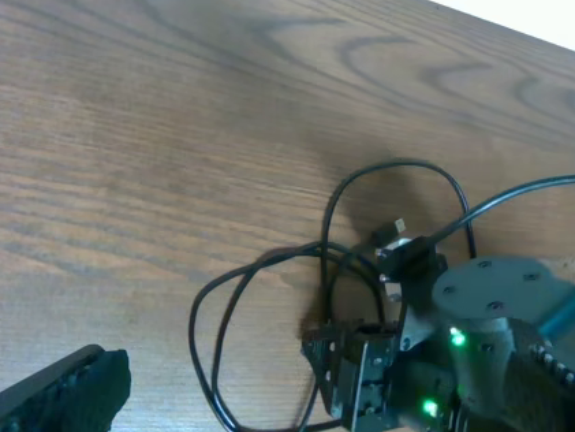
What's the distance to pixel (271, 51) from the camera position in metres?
Somewhere near 0.437 m.
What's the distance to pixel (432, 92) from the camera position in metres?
Somewhere near 0.490 m.
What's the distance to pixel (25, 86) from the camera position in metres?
Somewhere near 0.362 m.
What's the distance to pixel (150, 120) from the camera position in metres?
Somewhere near 0.387 m.
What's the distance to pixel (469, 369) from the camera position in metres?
Somewhere near 0.200 m.
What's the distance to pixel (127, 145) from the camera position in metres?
Somewhere near 0.377 m.
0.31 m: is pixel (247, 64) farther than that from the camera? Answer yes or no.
Yes
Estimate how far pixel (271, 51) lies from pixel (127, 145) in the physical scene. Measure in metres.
approx 0.166 m
